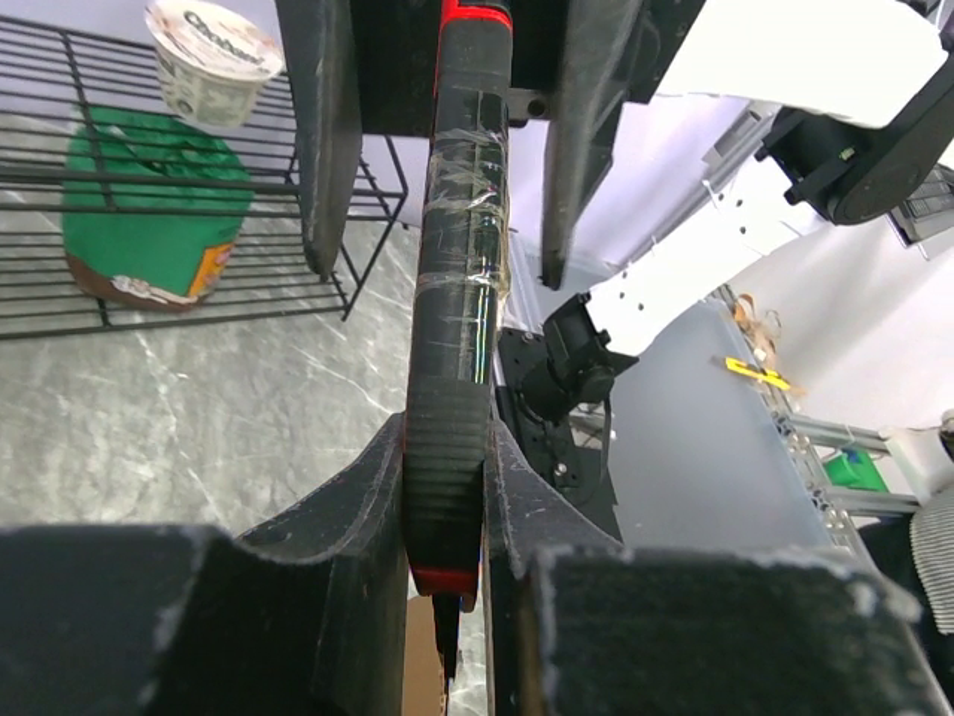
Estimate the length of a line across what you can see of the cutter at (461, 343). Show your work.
Physical span: about 1.6 cm
Opposite edges: (412, 339), (494, 346)
Span in pixels = sqrt((494 - 412)^2 + (346 - 339)^2) = 82 px
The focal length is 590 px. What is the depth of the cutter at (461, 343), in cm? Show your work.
Depth = focal length * physical span / span in pixels = 590 * 1.6 / 82 = 11.5 cm
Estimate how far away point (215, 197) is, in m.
0.428
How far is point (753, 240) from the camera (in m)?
0.447
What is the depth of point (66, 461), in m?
0.402
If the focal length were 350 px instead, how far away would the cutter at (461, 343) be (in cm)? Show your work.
Depth = focal length * physical span / span in pixels = 350 * 1.6 / 82 = 6.8 cm
